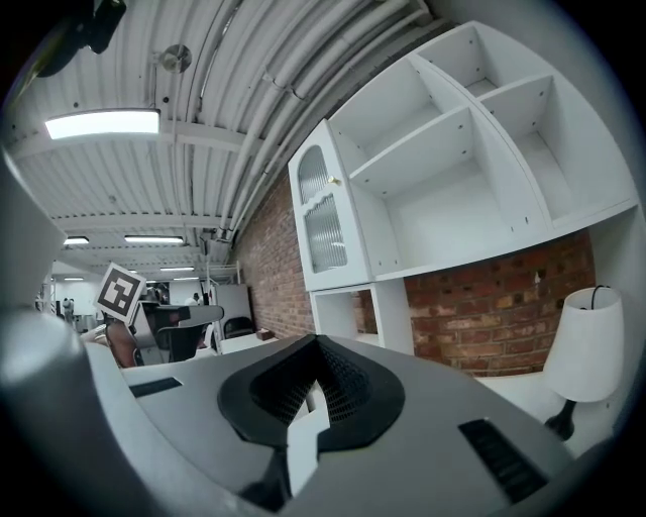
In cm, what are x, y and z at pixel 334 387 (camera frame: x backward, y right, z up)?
(-7.8, 0.8, -8.0)

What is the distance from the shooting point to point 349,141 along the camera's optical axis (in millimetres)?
560

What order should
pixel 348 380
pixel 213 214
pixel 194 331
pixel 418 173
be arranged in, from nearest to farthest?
pixel 348 380 < pixel 194 331 < pixel 418 173 < pixel 213 214

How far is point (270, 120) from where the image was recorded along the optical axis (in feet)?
3.772

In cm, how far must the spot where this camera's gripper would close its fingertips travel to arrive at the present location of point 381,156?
44.6

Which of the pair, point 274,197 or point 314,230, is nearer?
point 314,230

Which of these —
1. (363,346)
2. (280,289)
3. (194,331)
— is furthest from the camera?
(280,289)

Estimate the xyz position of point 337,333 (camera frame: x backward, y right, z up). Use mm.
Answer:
(-606, 67, -319)

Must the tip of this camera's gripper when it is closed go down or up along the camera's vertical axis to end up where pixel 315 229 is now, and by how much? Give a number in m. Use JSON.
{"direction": "up", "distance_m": 0.162}

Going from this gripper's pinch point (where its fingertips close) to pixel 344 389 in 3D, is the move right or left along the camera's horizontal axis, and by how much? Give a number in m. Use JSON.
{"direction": "right", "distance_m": 0.020}

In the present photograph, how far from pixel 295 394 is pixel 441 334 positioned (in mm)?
660

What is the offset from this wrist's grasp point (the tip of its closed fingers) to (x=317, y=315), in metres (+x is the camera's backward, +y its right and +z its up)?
(-0.466, -0.011, -0.169)

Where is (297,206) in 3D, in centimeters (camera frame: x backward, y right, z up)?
(-63.7, -10.8, 22.8)

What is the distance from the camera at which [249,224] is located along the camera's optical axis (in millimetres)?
2317

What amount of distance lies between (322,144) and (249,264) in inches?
87.26

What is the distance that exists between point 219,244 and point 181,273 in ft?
6.416

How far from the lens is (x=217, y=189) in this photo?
1.941 meters

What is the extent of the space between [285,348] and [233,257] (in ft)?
12.868

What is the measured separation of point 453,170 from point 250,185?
180.3cm

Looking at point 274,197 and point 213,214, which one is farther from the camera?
point 213,214

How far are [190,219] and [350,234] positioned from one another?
3265 millimetres

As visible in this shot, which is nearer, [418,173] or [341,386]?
[341,386]

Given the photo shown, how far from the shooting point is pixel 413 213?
50.9 cm

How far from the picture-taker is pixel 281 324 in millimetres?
1514

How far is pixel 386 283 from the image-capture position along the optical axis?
1.423 ft

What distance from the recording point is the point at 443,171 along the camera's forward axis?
404mm

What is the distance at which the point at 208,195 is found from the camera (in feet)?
6.579
